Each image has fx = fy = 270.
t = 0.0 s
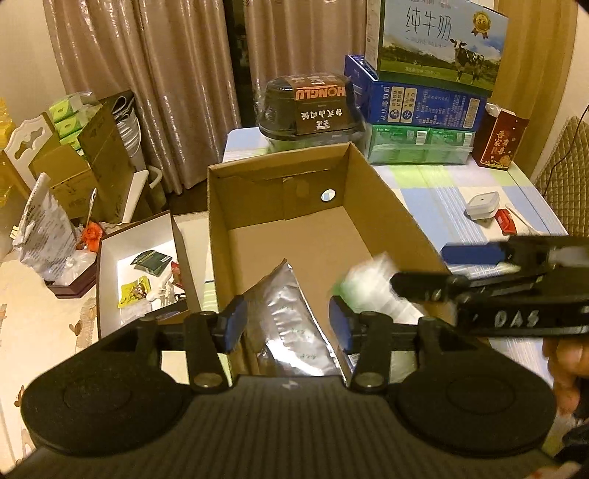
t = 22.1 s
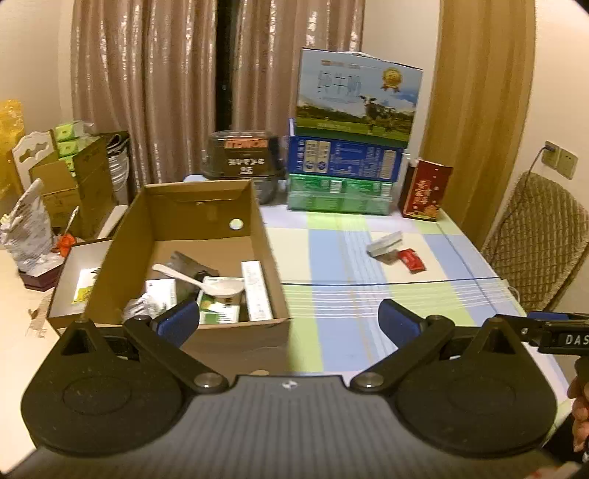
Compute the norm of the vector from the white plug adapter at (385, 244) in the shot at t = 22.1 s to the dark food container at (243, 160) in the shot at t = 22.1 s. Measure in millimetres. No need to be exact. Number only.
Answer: 363
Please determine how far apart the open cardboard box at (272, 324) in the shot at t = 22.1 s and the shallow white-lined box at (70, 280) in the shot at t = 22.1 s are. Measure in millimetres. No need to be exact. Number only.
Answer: 827
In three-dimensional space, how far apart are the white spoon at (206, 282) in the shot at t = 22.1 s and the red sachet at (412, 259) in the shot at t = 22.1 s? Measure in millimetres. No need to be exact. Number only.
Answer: 405
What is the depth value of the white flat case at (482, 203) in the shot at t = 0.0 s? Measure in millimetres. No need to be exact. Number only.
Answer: 416
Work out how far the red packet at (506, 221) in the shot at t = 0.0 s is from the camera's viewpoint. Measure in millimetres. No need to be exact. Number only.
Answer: 421
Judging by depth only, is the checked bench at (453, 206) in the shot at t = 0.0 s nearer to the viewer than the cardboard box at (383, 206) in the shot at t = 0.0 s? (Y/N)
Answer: N
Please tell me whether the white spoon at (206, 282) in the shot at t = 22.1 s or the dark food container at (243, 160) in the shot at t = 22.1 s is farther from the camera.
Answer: dark food container
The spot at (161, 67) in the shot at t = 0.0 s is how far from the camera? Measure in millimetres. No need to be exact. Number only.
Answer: 1139
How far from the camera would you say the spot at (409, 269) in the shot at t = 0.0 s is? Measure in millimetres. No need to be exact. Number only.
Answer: 304
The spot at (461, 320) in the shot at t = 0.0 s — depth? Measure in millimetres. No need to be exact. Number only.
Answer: 108
